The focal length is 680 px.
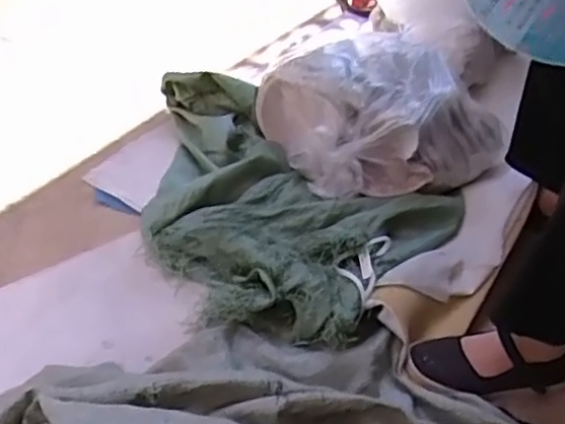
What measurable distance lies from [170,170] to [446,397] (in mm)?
661

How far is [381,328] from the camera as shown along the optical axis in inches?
38.37

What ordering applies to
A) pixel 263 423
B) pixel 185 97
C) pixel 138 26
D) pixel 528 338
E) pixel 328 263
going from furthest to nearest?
1. pixel 138 26
2. pixel 185 97
3. pixel 328 263
4. pixel 528 338
5. pixel 263 423

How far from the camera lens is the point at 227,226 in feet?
3.585

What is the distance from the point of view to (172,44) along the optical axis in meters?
1.831

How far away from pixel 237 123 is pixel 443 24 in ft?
1.767

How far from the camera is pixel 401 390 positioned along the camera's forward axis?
0.944 m

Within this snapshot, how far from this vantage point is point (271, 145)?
133.1 cm

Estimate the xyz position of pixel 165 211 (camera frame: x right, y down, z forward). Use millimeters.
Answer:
(-194, -1, 1129)

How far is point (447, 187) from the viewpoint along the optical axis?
126.3cm

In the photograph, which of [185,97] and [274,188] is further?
[185,97]

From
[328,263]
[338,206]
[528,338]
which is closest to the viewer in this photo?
[528,338]

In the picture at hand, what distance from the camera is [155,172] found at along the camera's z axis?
1.286 m

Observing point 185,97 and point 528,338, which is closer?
point 528,338

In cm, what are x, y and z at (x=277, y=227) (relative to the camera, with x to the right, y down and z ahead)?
(-0.9, 2.7, 116.1)

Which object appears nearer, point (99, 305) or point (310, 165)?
point (99, 305)

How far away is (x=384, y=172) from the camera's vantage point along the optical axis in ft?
4.006

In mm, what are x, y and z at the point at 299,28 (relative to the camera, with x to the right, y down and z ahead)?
(49, -520, 1920)

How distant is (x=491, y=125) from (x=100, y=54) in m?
1.000

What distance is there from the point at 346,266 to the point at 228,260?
0.618 feet

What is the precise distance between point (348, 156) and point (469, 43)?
0.566m

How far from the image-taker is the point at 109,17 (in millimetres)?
1978

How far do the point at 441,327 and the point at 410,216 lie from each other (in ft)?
0.800
